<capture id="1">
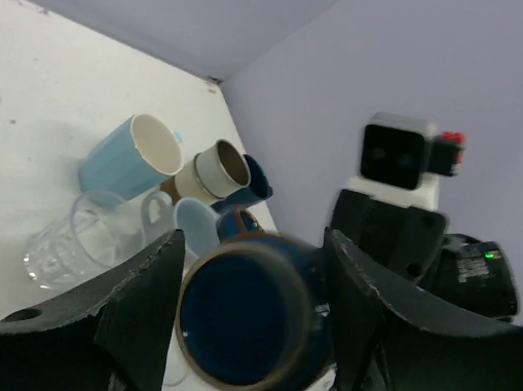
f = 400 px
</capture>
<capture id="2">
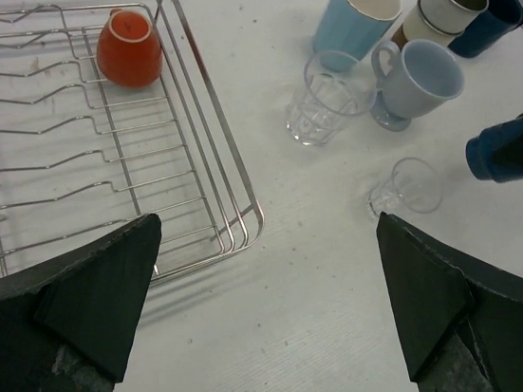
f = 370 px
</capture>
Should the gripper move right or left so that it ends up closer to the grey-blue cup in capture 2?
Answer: Right.
